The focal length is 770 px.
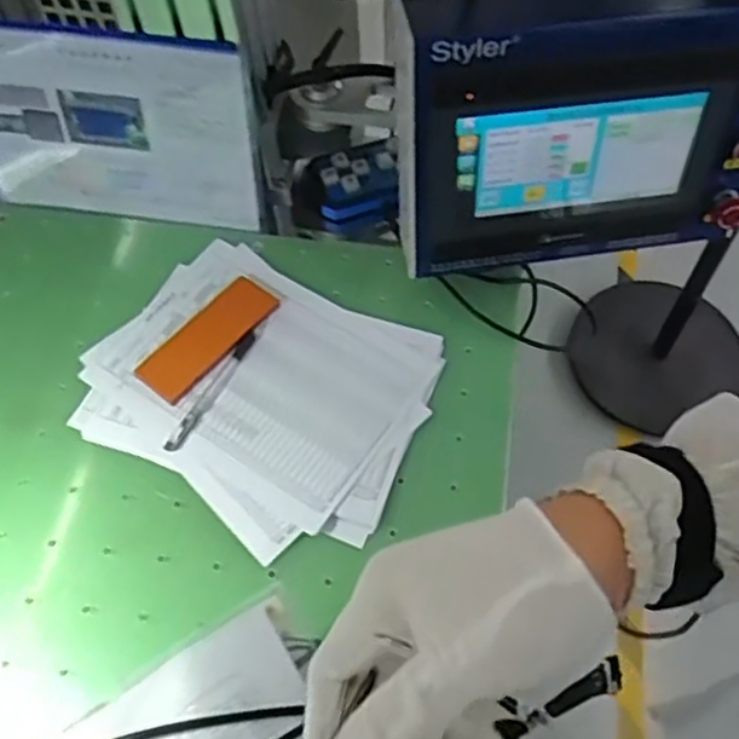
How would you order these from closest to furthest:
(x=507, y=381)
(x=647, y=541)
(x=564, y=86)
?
1. (x=647, y=541)
2. (x=564, y=86)
3. (x=507, y=381)

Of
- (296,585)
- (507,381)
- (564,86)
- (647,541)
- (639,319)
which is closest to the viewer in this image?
(647,541)

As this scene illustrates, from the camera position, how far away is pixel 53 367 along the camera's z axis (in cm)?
80.0

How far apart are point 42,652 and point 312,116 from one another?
562 mm

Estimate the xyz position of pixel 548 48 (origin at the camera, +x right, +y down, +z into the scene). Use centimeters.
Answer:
(13.9, -24.9, 57.7)

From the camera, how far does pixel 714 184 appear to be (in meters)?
0.73

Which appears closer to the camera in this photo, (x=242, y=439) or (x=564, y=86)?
(x=564, y=86)

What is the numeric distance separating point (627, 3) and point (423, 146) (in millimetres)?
195

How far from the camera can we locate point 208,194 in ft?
2.85

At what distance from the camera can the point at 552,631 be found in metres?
0.29

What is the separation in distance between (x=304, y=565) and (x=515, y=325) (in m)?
0.34

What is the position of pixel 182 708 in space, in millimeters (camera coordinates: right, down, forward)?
(-112, 203, 491)

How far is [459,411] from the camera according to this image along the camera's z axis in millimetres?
766

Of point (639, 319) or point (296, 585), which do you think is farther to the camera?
point (639, 319)

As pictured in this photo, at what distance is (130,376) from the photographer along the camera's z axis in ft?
2.57

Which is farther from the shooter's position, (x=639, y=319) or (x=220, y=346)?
(x=639, y=319)

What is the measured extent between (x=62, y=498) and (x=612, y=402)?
1.11m

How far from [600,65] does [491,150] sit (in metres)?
0.11

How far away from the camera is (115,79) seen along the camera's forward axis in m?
0.76

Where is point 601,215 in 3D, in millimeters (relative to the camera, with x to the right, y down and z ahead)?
(227, -150, 734)

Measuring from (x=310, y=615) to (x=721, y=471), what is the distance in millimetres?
446

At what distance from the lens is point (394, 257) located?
33.46 inches

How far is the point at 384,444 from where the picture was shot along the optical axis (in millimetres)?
748
